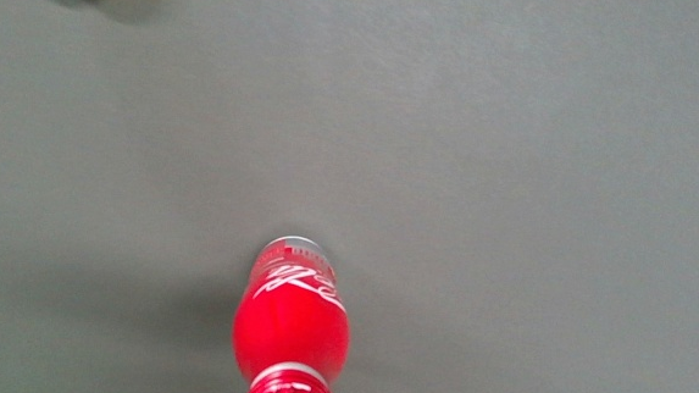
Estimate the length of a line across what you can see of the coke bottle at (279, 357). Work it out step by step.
Physical span ≈ 4.1 cm
Edge pixels: (236, 357), (344, 357)
Apparent span = 344 - 236 = 108 px
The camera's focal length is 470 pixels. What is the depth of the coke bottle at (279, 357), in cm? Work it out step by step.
Distance = focal length × physical span / apparent span = 470 × 4.1 / 108 = 17.8 cm
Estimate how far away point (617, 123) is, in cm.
30.9
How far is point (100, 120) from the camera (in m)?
0.296
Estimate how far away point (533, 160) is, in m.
0.312
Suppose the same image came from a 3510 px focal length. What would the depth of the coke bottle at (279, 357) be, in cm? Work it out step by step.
Distance = focal length × physical span / apparent span = 3510 × 4.1 / 108 = 133.2 cm
